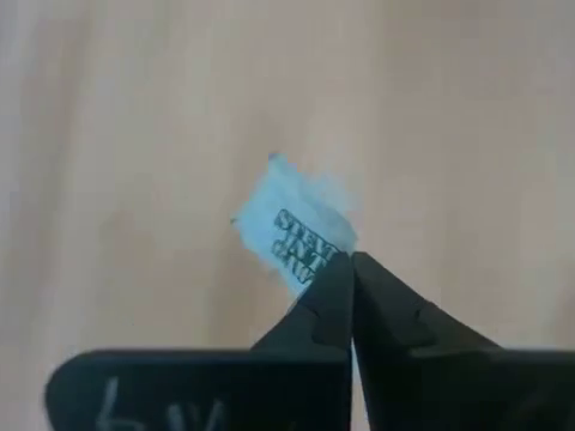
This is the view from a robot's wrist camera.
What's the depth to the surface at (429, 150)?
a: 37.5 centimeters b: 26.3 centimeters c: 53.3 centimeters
b: 26.3 centimeters

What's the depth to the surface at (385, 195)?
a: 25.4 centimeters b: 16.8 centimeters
a: 25.4 centimeters

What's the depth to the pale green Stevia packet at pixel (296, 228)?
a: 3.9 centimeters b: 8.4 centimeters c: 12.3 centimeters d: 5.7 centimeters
c: 12.3 centimeters

